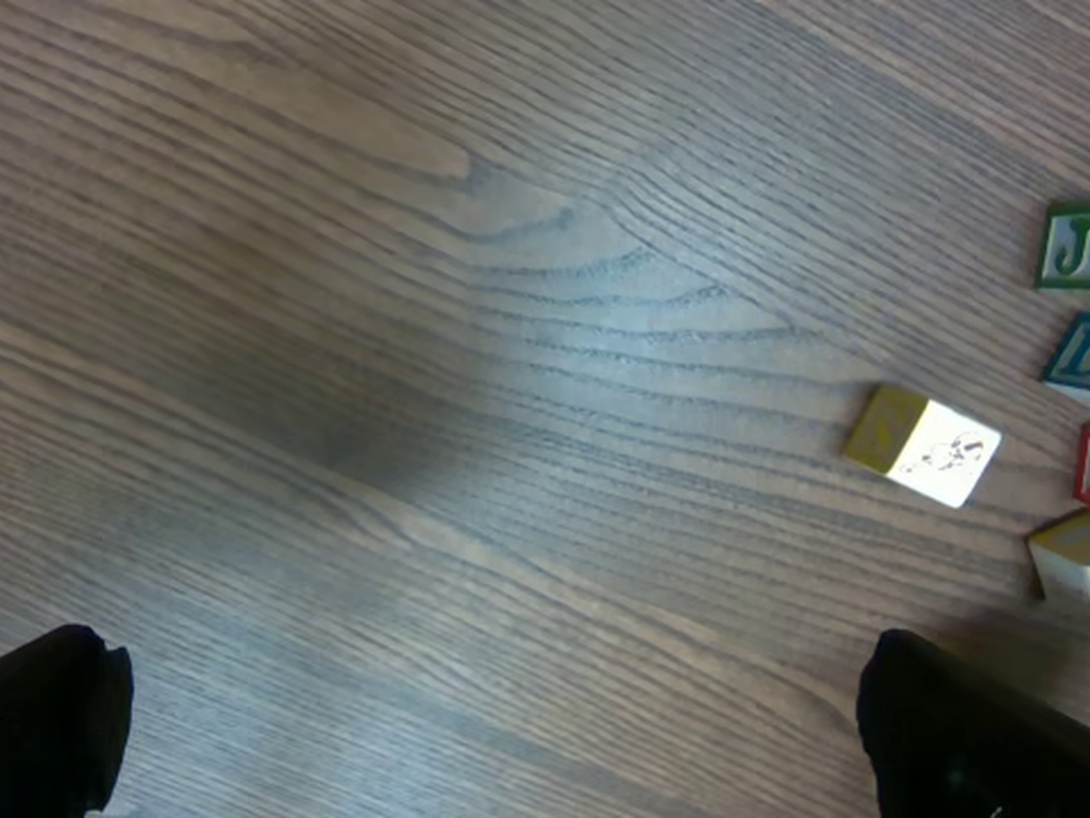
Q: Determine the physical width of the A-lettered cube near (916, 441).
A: About 29 mm.
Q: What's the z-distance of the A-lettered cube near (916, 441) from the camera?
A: The camera is 250 mm from the A-lettered cube near (916, 441).
